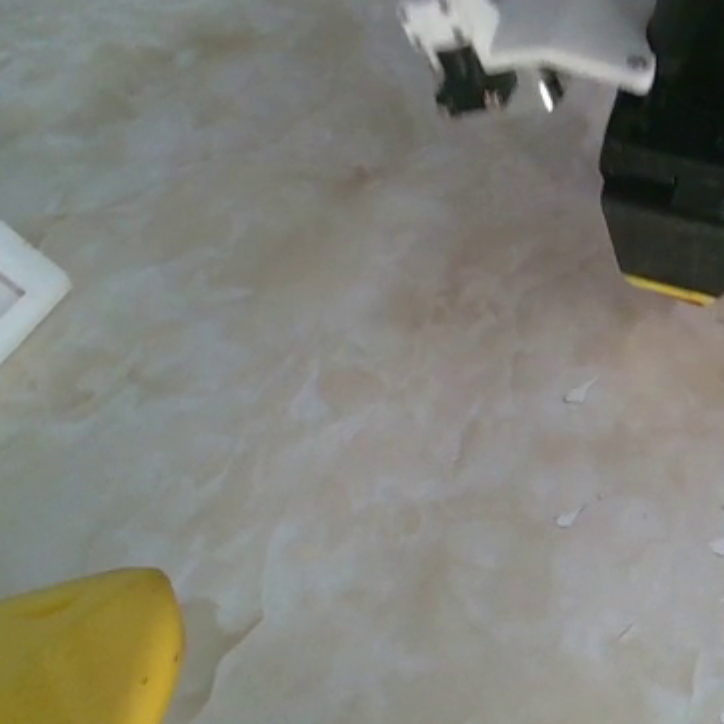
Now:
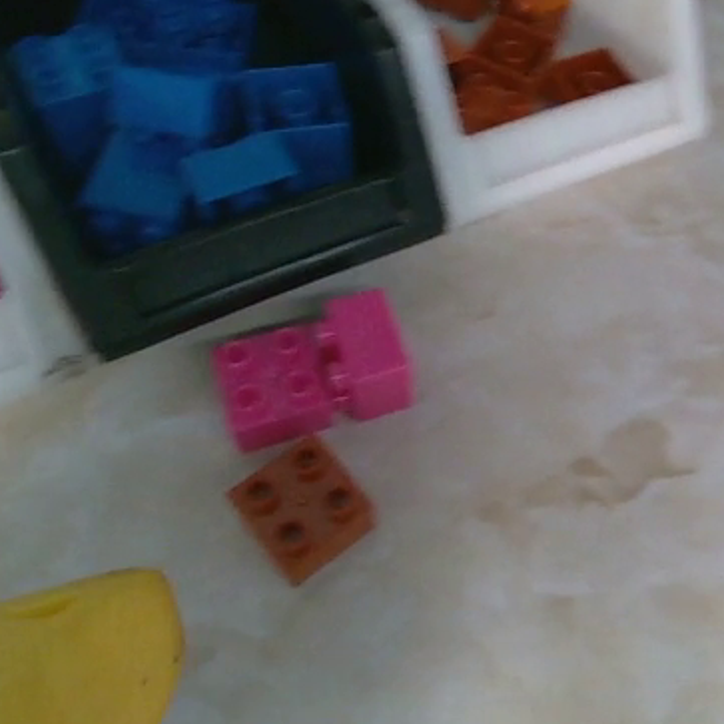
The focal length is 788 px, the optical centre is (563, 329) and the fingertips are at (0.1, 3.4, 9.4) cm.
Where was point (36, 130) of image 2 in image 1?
out of view
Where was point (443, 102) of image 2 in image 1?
out of view
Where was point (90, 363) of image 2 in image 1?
out of view
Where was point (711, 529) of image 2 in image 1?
[305, 663]
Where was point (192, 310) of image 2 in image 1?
out of view
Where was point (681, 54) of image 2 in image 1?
out of view
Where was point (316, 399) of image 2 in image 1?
out of view
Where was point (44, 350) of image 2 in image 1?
out of view
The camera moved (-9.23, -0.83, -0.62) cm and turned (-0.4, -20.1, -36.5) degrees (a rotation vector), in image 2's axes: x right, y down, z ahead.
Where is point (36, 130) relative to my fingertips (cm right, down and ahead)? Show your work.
Same point in image 1: out of view, so can't triangulate
Depth ~ 24.0 cm
Right of the camera ~ -16.3 cm
Down from the camera ~ -6.2 cm
From the fingertips = (right, down, depth) - fingertips = (-16.3, -6.2, 24.0) - (0.1, 3.4, 9.4) = (-16.4, -9.6, 14.6) cm
Between the fingers? no
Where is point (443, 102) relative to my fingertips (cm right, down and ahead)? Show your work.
Same point in image 1: out of view, so can't triangulate
Depth ~ 26.6 cm
Right of the camera = (x - centre x) * depth / focal length = (443 - 563) * 26.6 / 788 = -4.1 cm
Down from the camera = (y - centre y) * depth / focal length = (102 - 329) * 26.6 / 788 = -7.7 cm
From the fingertips = (right, down, depth) - fingertips = (-4.1, -7.7, 26.6) - (0.1, 3.4, 9.4) = (-4.2, -11.1, 17.2) cm
Between the fingers? no
